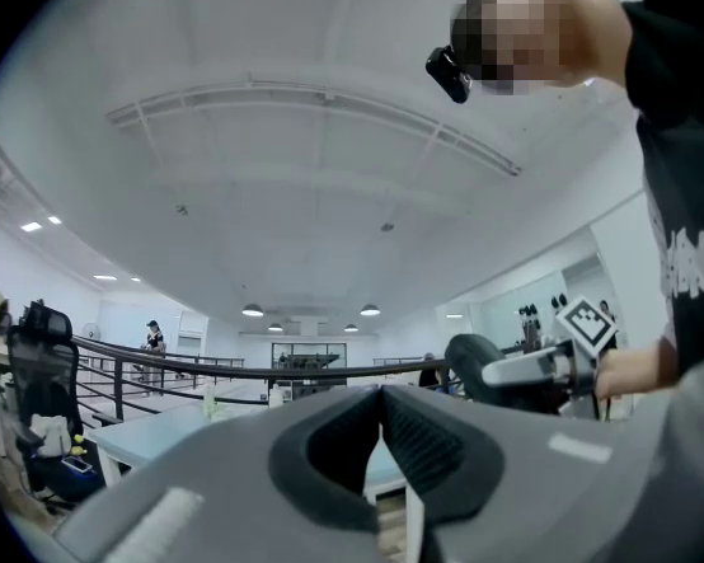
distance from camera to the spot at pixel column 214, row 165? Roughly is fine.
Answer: 2.44 m.
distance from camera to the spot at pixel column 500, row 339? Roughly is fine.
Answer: 4.12 m.
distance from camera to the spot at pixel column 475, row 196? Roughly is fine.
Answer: 2.95 m.
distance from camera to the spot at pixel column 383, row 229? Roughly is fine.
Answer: 2.88 m.
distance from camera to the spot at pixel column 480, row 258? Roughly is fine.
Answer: 2.98 m.
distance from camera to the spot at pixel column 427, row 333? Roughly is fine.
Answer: 5.01 m.
